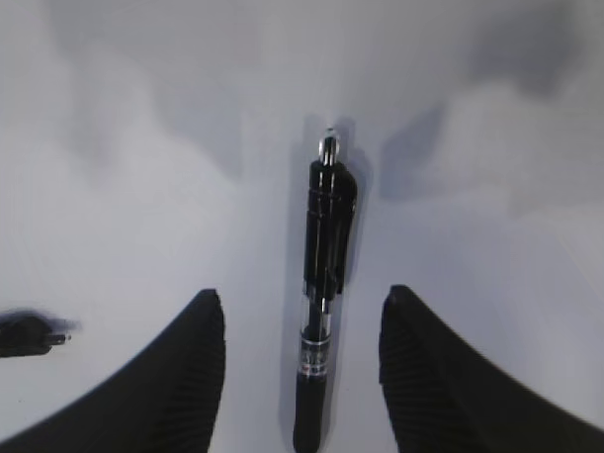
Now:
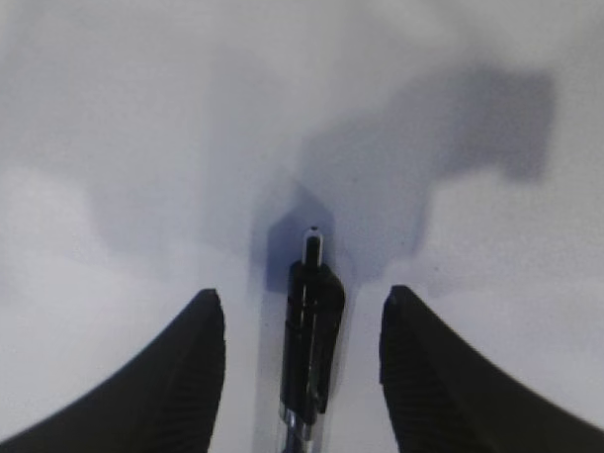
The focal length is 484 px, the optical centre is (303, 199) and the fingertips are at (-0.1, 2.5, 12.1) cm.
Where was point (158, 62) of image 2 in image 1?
out of view
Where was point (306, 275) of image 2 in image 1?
[322, 168]
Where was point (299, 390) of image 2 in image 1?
[319, 268]
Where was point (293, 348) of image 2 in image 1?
[313, 233]
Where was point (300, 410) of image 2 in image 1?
[319, 286]
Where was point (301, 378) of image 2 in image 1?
[320, 257]
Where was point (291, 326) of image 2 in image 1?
[311, 215]
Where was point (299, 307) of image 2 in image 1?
[317, 195]
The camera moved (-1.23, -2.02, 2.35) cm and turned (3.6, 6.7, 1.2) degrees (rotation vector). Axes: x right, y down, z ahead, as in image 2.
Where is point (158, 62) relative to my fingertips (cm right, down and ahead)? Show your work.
In image 1: out of view, so can't triangulate
Depth: about 12.0 cm
Right of the camera = (x - centre x) * depth / focal length = (158 - 303) * 12.0 / 484 = -3.6 cm
Down from the camera = (y - centre y) * depth / focal length = (62 - 199) * 12.0 / 484 = -3.4 cm
Offset = (right, down, depth) - fingertips = (-3.6, -3.4, 12.0) - (-0.1, 2.5, 12.1) = (-3.5, -5.9, -0.1) cm
Between the fingers? no
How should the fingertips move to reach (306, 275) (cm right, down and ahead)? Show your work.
In image 1: (322, 168)
Lens distortion: small
Without the rotation = (322, 168) rotated by (-3.6, -6.7, -1.2) degrees = (265, 199)
Disparity in y = 199 - 275 = -76 px
Pixels from centre = 199 - 199 = 0 px
Depth = (focal length * move down - pixels from centre * move ahead) / disparity = (484 * (-2.02) - 0 * 2.35) / (-76) = (-977.68 - 0) / (-76) = -977.68 / (-76) = 12.9 cm
Right of the camera = (x - centre x) * depth / focal length = (306 - 303) * 12.9 / 484 = 0.1 cm
Down from the camera = (y - centre y) * depth / focal length = (275 - 199) * 12.9 / 484 = 2.0 cm
Offset = (right, down, depth) - fingertips = (0.1, 2.0, 12.9) - (-0.1, 2.5, 12.1) = (0.2, -0.5, 0.8) cm
Between the fingers? maybe
